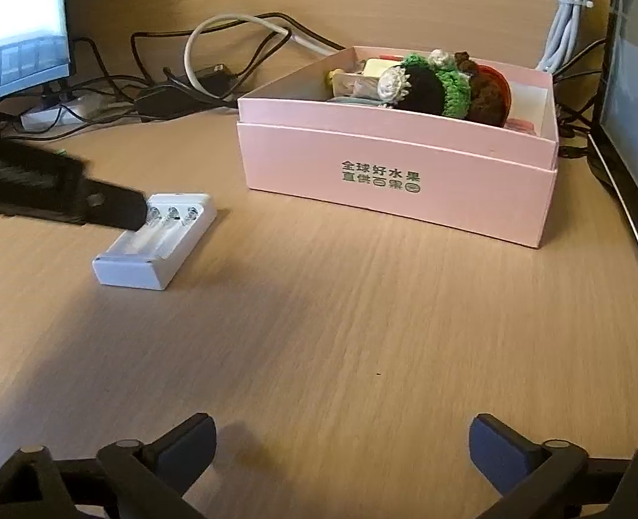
> Camera distance of point (96, 305)?
22.3 cm
> Between point (233, 274) and point (303, 399), which is nearer the lens?
point (303, 399)
> Distance, point (371, 31) to point (45, 444)?
45.7 cm
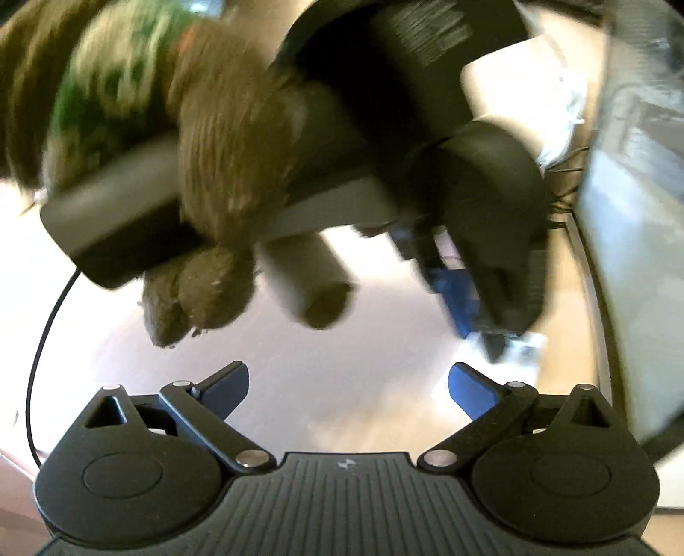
> Camera distance of point (502, 439)?
7.0 cm
> Between point (606, 217) and point (528, 485), which is nearer the lens?
point (528, 485)
> Distance, point (621, 457) to point (528, 485)?
2.6 cm
